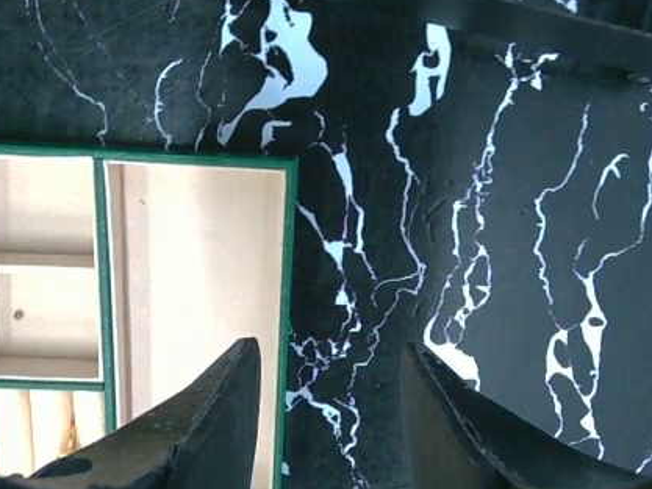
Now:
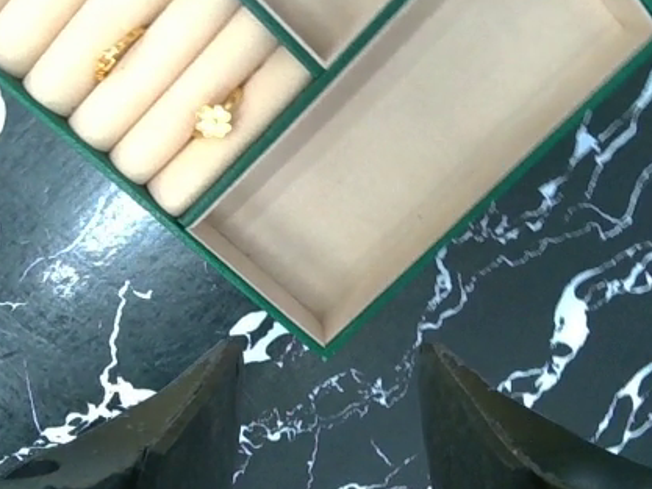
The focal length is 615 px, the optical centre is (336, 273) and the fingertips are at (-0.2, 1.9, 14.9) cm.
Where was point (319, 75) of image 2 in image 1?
[104, 385]
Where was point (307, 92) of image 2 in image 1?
[108, 402]
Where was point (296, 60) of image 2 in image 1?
[85, 390]
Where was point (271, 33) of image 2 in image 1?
[58, 389]
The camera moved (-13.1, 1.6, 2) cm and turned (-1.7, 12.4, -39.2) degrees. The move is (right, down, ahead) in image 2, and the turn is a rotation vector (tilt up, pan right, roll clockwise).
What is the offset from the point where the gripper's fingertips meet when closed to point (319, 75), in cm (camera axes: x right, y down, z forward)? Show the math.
Same point in image 1: (104, 385)
Lens distortion: small
Corrected for the turn = (104, 385) rotated by (1.7, -12.4, 39.2) degrees = (-70, 140)
Shift in x = -70 - 319 = -389 px
Pixels from centre = -70 - 336 = -406 px
Depth = (focal length × move right - pixels from centre × move ahead) / shift = (615 × (-13.1) - (-406) × 2) / (-389) = (-8056.5 - (-812)) / (-389) = -7244.5 / (-389) = 18.6 cm
Right of the camera = (x - centre x) × depth / focal length = (319 - 336) × 18.6 / 615 = -0.5 cm
Down from the camera = (y - centre y) × depth / focal length = (75 - 273) × 18.6 / 615 = -6.0 cm
From the fingertips = (right, down, depth) - fingertips = (-0.5, -6.0, 18.6) - (-0.2, 1.9, 14.9) = (-0.3, -7.9, 3.7) cm
Would the fingertips close on that exact spot? no
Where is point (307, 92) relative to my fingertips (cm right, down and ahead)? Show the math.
Same point in image 1: (108, 402)
Lens distortion: small
Corrected for the turn = (108, 402) rotated by (1.7, -12.4, 39.2) degrees = (-78, 158)
Shift in x = -78 - 307 = -385 px
Pixels from centre = -78 - 336 = -414 px
Depth = (focal length × move right - pixels from centre × move ahead) / shift = (615 × (-13.1) - (-414) × 2) / (-385) = (-8056.5 - (-828)) / (-385) = -7228.5 / (-385) = 18.8 cm
Right of the camera = (x - centre x) × depth / focal length = (307 - 336) × 18.8 / 615 = -0.9 cm
Down from the camera = (y - centre y) × depth / focal length = (92 - 273) × 18.8 / 615 = -5.5 cm
From the fingertips = (right, down, depth) - fingertips = (-0.9, -5.5, 18.8) - (-0.2, 1.9, 14.9) = (-0.7, -7.4, 3.9) cm
Would the fingertips close on that exact spot? no
